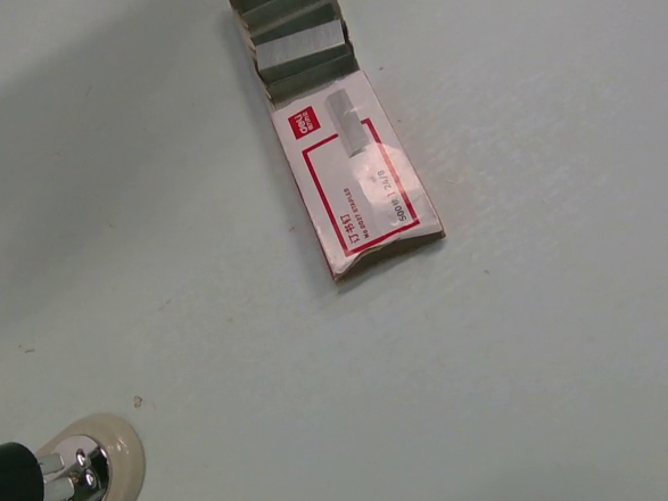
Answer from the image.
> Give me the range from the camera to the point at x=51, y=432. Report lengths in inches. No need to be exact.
roughly 9 in
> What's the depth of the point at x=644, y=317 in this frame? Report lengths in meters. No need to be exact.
roughly 0.15 m
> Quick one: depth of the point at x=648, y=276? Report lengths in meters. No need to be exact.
roughly 0.15 m
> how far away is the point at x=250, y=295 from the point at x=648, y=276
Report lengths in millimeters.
roughly 146 mm
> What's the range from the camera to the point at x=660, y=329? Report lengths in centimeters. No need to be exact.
roughly 15 cm
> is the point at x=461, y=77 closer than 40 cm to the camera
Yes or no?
yes
